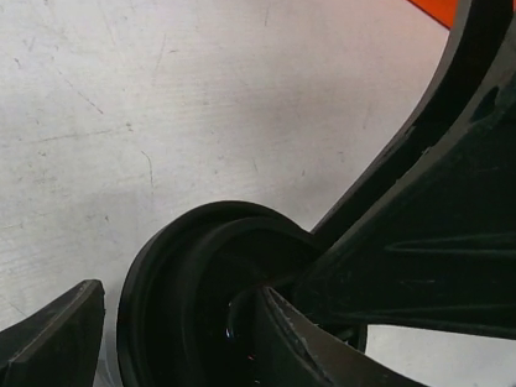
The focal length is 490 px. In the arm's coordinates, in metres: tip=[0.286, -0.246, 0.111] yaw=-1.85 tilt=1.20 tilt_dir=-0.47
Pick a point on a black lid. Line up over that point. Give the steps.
Black lid: pixel (183, 371)
Where the gripper would land: (176, 295)
Error right in the image ≈ 0.000 m
Error up in the image ≈ -0.023 m
Image right, in the arm's axes = (cos(yaw), sin(yaw)) = (cos(-1.85), sin(-1.85)) = (-0.276, -0.961)
Image up, in the arm's axes = (-sin(yaw), cos(yaw)) = (0.961, -0.276)
Move = error right × image right + error up × image up = 0.000 × (-0.276, -0.961) + (-0.023) × (0.961, -0.276) = (-0.022, 0.006) m
Goal = tip + move = (0.286, -0.246) + (-0.022, 0.006) = (0.264, -0.240) m
Length of the move = √((-0.022)² + 0.006²) = 0.023 m
Lined up to begin with (within 0.02 m)? 0.023 ≥ 0.02, so no
